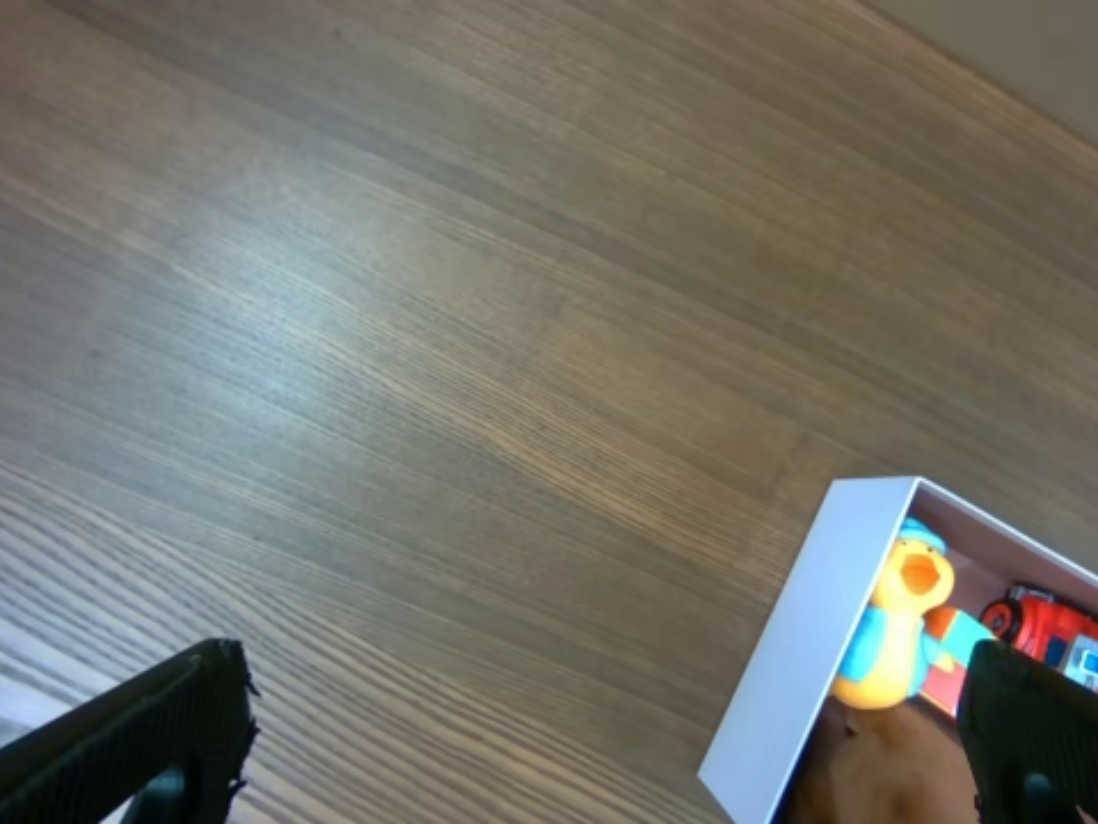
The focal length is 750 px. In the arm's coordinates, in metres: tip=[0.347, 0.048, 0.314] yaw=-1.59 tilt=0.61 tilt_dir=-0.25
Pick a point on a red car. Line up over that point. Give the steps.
Red car: at (1032, 619)
Spot straight below the gripper: (512, 552)
Error right in the picture: about 0.293 m
Error up in the picture: about -0.036 m
Picture right, in the arm's axes = (cos(yaw), sin(yaw)) = (cos(-1.59), sin(-1.59)) = (-0.019, -1.000)
Picture up, in the arm's axes = (-sin(yaw), cos(yaw)) = (1.000, -0.019)
Move = error right * picture right + error up * picture up = 0.293 * (-0.019, -1.000) + (-0.036) * (1.000, -0.019) = (-0.042, -0.292) m
New position = tip + move = (0.347, 0.048) + (-0.042, -0.292) = (0.305, -0.244) m
Length of the move = sqrt((-0.042)^2 + (-0.292)^2) = 0.295 m
Already lined up (within 0.02 m)? 0.295 >= 0.02, so no
